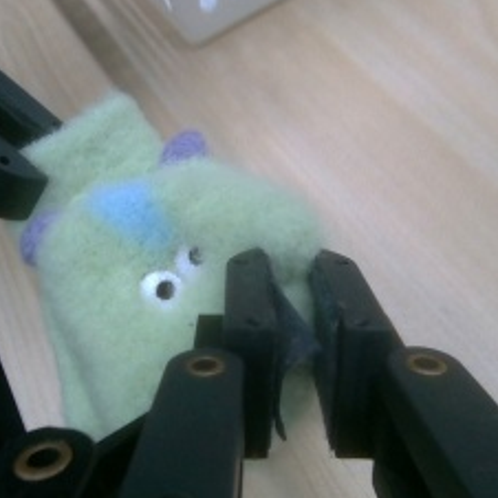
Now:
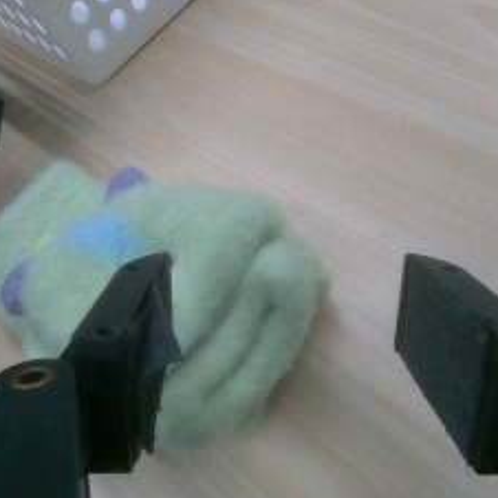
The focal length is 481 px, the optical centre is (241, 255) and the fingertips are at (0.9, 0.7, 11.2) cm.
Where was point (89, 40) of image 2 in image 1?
out of view
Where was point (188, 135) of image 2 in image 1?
[272, 131]
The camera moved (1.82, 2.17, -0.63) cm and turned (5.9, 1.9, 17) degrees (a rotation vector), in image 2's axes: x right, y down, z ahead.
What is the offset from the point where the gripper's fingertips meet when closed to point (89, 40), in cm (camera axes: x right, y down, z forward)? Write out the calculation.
Match in image 1: out of view, so can't triangulate
Depth ≈ 22.7 cm
Right of the camera = (x - centre x) · depth / focal length = (89 - 241) · 22.7 / 481 = -7.2 cm
Down from the camera = (y - centre y) · depth / focal length = (40 - 255) · 22.7 / 481 = -10.1 cm
From the fingertips = (right, down, depth) - fingertips = (-7.2, -10.1, 22.7) - (0.9, 0.7, 11.2) = (-8.1, -10.8, 11.5) cm
Would closing now pinch that exact spot? no
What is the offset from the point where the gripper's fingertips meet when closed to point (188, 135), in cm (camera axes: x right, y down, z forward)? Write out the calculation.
Match in image 1: (272, 131)
Lens distortion: small
With the camera's turn undone = (272, 131) rotated by (-5.9, -1.9, -17) degrees = (226, 181)
Shift in y = 181 - 135 = 46 px
Pixels from centre = 181 - 255 = -74 px
Depth = (focal length · move down - pixels from centre · move ahead) / shift = (481 · 2.17 - (-74) · (-0.63)) / 46 = (1043.77 - 46.62) / 46 = 997.15 / 46 = 21.7 cm
Right of the camera = (x - centre x) · depth / focal length = (188 - 241) · 21.7 / 481 = -2.4 cm
Down from the camera = (y - centre y) · depth / focal length = (135 - 255) · 21.7 / 481 = -5.4 cm
From the fingertips = (right, down, depth) - fingertips = (-2.4, -5.4, 21.7) - (0.9, 0.7, 11.2) = (-3.3, -6.1, 10.5) cm
Would closing now pinch that exact spot? no
